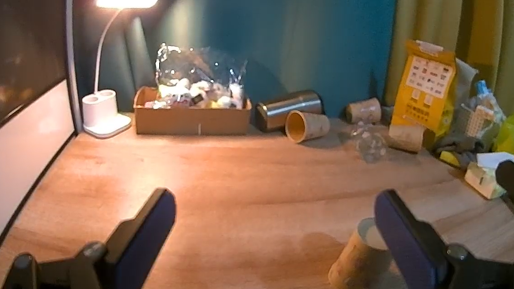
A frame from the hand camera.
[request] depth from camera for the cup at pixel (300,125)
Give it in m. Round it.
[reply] Estimated at 0.64 metres.
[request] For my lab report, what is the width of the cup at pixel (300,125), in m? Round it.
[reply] Roughly 0.06 metres.
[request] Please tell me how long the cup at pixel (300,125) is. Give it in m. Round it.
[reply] Probably 0.10 metres.
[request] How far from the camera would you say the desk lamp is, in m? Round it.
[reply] 0.55 metres.
